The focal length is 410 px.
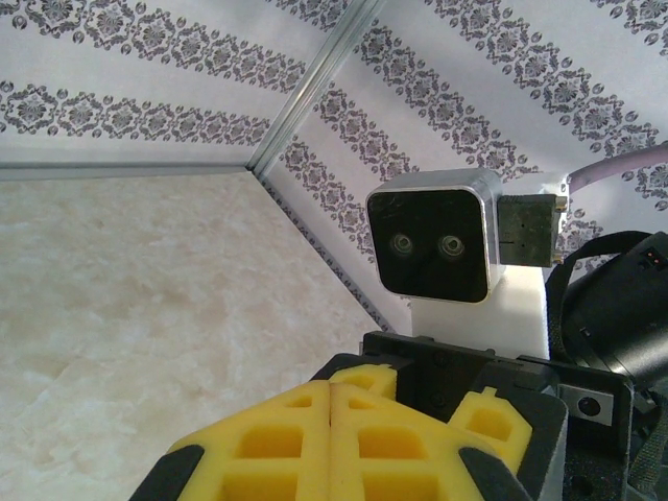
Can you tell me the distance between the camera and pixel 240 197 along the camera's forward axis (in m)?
0.776

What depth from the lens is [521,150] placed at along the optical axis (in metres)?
0.653

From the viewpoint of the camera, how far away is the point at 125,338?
45.4 centimetres

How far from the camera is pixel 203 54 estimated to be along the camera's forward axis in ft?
1.990

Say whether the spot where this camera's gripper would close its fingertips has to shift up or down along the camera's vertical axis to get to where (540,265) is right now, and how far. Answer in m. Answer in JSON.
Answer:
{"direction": "up", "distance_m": 0.031}

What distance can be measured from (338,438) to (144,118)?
0.668 metres

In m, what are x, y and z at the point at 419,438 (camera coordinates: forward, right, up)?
(0.069, 0.015, -0.031)

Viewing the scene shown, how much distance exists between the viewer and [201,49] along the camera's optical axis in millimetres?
599

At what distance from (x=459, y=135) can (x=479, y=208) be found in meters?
0.627

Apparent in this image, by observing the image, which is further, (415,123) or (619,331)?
(415,123)

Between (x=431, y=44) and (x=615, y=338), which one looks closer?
(x=615, y=338)

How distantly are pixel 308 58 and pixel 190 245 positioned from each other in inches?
16.60

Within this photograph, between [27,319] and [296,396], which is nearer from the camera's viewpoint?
[296,396]

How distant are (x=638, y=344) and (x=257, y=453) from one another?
178mm

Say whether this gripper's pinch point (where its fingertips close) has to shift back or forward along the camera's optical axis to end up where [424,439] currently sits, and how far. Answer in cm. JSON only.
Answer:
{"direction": "back", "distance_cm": 2.6}

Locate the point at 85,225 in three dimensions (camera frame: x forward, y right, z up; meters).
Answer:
(0.520, -0.309, 0.036)

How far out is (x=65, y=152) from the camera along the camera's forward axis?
22.54 inches

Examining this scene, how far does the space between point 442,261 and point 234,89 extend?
0.662m

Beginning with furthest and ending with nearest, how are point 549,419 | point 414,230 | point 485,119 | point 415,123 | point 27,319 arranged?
1. point 415,123
2. point 485,119
3. point 27,319
4. point 414,230
5. point 549,419

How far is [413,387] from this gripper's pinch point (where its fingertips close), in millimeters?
67

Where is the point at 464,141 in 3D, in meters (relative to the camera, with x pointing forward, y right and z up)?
(0.695, 0.234, 0.191)

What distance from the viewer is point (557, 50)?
23.71 inches

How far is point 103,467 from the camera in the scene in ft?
1.185

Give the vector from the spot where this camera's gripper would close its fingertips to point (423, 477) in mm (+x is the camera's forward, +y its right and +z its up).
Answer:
(-36, 13, 2)

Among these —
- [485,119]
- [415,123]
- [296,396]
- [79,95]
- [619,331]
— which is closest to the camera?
[296,396]

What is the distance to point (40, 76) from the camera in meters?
0.476

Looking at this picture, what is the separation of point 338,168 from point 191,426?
0.559m
